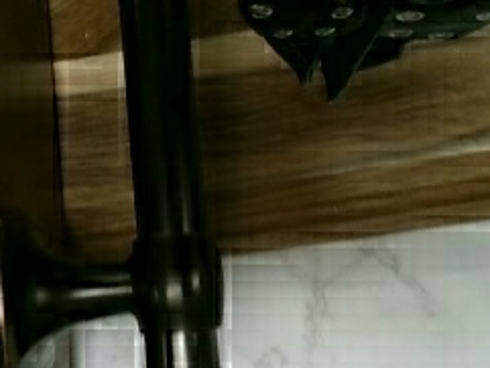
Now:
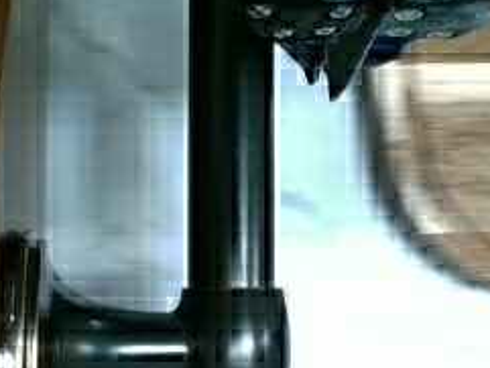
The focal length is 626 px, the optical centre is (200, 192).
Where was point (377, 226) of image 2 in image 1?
out of view
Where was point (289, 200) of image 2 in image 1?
out of view
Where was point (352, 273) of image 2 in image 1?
out of view
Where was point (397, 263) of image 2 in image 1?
out of view
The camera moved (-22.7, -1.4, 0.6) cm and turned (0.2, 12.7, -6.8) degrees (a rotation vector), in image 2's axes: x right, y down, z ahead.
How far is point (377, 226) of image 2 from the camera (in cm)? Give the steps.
In image 1: out of view, so can't triangulate
Depth ≈ 24.2 cm
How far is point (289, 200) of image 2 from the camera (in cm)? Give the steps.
In image 1: out of view, so can't triangulate
Depth ≈ 23.7 cm
